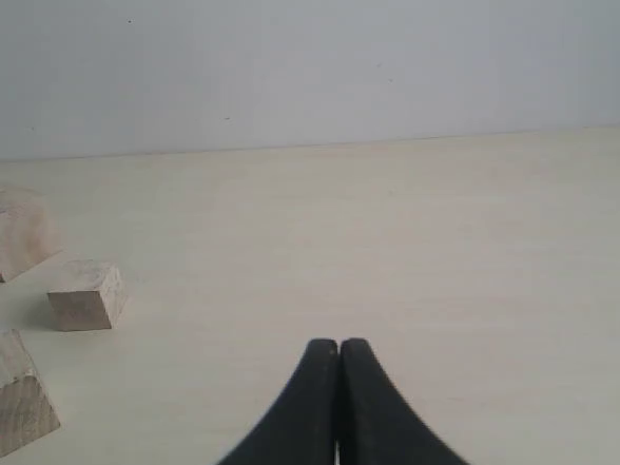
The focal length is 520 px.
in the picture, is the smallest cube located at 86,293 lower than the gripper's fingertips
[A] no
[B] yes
A
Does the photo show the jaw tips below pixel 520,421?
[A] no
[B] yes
A
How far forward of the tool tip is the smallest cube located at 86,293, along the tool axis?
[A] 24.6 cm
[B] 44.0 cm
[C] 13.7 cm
A
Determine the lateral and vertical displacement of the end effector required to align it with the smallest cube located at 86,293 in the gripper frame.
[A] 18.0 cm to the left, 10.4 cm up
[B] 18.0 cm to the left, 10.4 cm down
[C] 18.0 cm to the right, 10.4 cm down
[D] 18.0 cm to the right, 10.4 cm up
B
